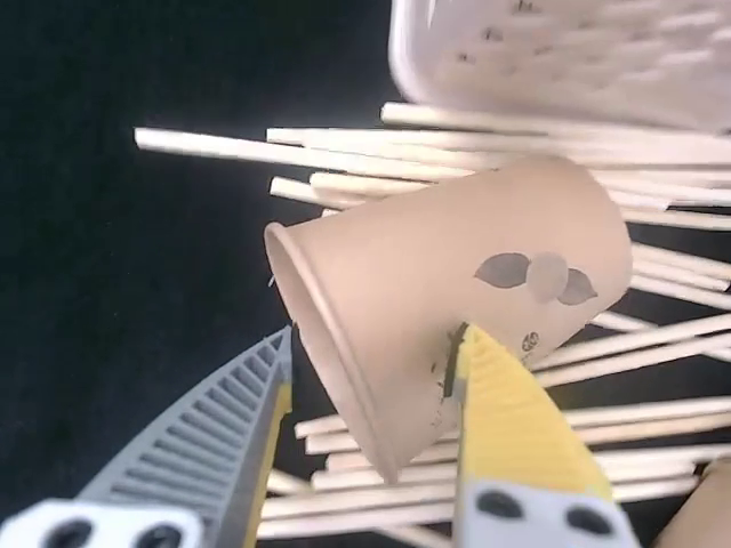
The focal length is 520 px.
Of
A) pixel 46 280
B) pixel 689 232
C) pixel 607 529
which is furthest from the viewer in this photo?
pixel 689 232

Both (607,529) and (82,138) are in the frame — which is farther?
(82,138)

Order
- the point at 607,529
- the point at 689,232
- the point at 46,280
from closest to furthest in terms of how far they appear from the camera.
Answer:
1. the point at 607,529
2. the point at 46,280
3. the point at 689,232

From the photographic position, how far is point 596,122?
7.15 inches

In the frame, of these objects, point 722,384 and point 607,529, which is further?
point 722,384

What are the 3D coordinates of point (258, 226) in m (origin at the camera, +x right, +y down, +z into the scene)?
(-0.030, -0.013, 0.164)

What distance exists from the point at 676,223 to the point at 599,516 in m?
0.153

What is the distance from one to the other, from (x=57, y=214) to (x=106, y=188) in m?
0.015

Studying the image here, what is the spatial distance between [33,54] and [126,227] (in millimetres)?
56

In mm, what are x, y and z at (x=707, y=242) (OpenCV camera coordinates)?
(133, -9, 195)

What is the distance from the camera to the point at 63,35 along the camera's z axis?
0.152 m

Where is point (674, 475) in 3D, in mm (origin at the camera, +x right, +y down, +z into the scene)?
(123, 79, 198)

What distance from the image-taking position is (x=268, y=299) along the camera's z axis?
0.165m

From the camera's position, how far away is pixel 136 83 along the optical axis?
0.512 feet

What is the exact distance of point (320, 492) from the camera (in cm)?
17.1

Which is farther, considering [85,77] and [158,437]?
[85,77]

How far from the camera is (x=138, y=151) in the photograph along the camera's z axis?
157 mm

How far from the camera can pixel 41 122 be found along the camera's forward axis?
0.152 metres

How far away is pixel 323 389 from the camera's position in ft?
0.557

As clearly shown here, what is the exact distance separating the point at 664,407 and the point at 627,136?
10.1cm

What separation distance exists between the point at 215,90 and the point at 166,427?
10.5cm

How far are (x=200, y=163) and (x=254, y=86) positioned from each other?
0.095ft

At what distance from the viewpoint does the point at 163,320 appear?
0.517 feet
